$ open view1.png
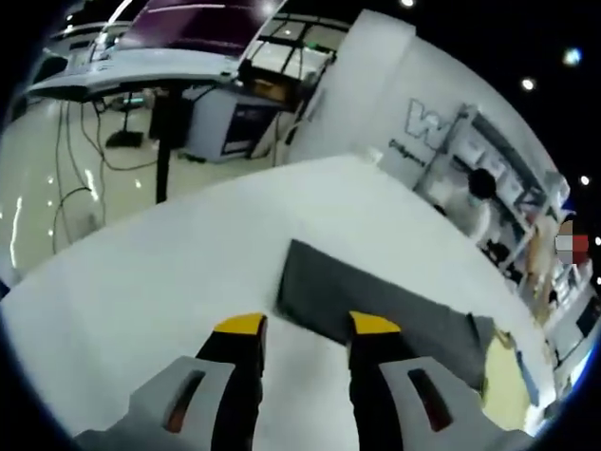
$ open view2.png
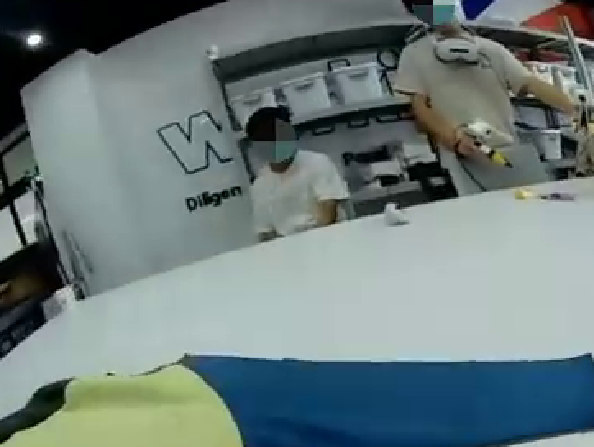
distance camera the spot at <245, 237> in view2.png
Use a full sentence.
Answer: The z-distance from the camera to the spot at <245, 237> in view2.png is 2.820 m.
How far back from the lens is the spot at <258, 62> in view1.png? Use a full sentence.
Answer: The distance between the lens and the spot at <258, 62> in view1.png is 2.872 m.
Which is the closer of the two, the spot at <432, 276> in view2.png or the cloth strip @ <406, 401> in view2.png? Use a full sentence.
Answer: Comparing how far the spot at <432, 276> in view2.png and the cloth strip @ <406, 401> in view2.png are from the camera, the nearer is the cloth strip @ <406, 401> in view2.png.
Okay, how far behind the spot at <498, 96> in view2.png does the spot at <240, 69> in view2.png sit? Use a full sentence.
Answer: The difference in camera distance, the spot at <240, 69> in view2.png minus the spot at <498, 96> in view2.png, is 1.249 m.
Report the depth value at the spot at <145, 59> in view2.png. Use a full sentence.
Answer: The camera is separated from the spot at <145, 59> in view2.png by 2.571 m.
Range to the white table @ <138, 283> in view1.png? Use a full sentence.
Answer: Measured from the camera, the white table @ <138, 283> in view1.png is 0.103 m away.
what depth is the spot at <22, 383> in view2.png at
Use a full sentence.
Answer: The distance between the camera and the spot at <22, 383> in view2.png comes out to 0.472 m.
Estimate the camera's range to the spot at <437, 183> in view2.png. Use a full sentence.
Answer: Relative to the camera, the spot at <437, 183> in view2.png sits at a depth of 2.122 m.
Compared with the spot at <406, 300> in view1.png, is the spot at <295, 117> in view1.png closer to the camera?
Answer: No
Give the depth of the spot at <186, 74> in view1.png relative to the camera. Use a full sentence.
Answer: From the lens, the spot at <186, 74> in view1.png is about 0.150 m away.
